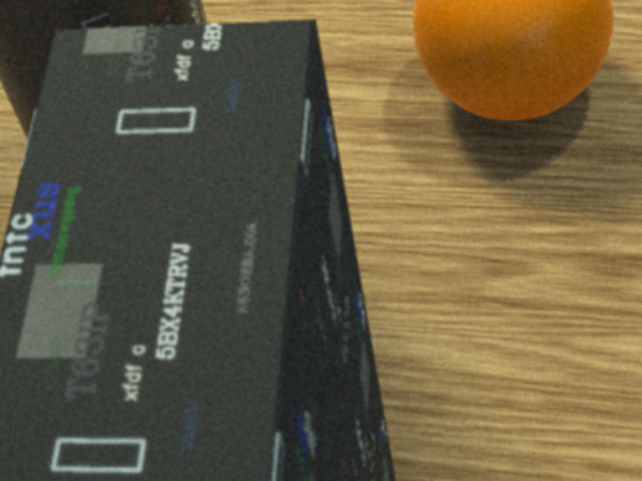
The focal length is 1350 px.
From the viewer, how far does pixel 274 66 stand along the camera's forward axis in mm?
251

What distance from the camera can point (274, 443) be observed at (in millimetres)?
207

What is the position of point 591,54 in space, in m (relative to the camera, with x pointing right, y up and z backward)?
(0.109, 0.075, -0.547)

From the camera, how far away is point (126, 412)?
213 millimetres

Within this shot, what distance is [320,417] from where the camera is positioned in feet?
0.837

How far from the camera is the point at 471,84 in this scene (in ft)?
1.802

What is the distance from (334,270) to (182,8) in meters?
0.253

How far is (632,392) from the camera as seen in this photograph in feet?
1.674

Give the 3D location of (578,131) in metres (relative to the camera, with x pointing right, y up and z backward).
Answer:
(0.111, 0.047, -0.583)

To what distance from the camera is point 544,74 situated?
54.1 cm

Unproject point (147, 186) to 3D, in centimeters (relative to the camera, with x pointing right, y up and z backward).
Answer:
(-3.1, 0.9, -23.8)

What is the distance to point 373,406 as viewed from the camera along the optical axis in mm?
357

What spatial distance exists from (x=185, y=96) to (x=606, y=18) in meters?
0.337

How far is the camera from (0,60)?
50.7 centimetres

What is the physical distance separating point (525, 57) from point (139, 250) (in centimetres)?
33.3
